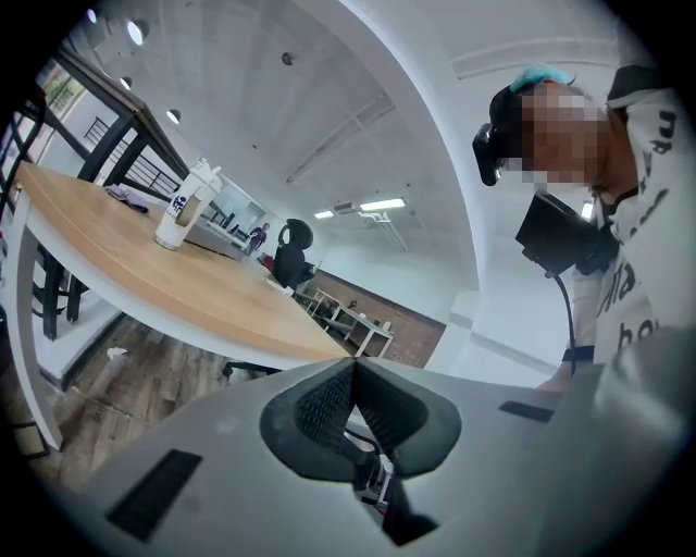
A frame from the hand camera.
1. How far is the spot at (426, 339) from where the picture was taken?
~289 centimeters.
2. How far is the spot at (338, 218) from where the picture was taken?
~534 centimeters.
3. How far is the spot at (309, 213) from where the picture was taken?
~607 centimeters.
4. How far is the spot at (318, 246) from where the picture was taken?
~639 centimeters.
